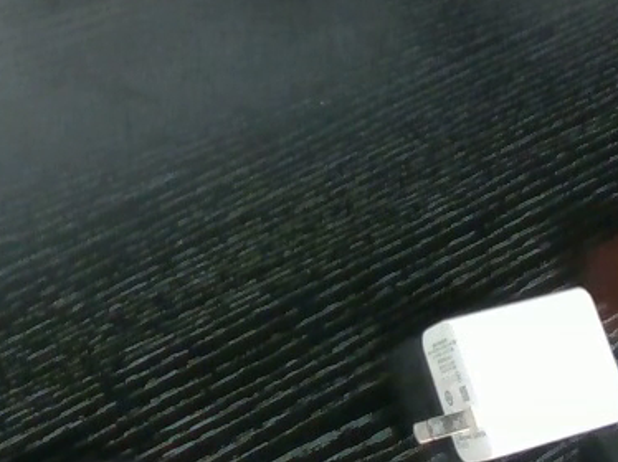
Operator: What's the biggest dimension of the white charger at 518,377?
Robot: ~2.8 inches
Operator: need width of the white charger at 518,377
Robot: ~1.8 inches
